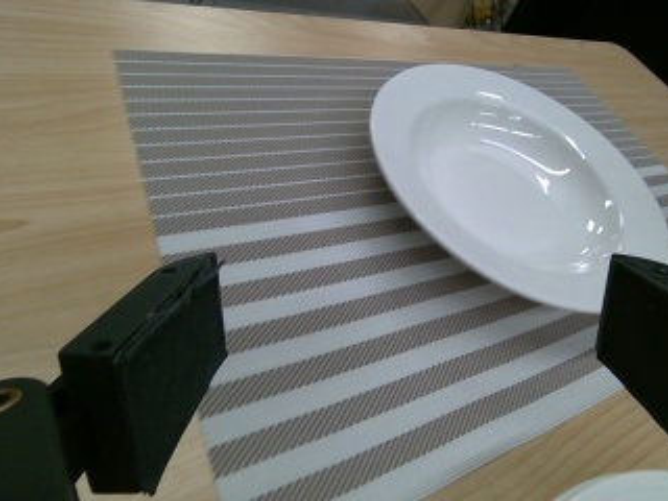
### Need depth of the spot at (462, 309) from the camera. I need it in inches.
9.7

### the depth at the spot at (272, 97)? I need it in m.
0.310

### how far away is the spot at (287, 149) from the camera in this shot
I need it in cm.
28.3

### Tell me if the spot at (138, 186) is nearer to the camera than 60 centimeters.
Yes.

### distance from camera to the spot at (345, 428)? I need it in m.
0.192

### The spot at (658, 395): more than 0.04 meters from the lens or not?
Yes.

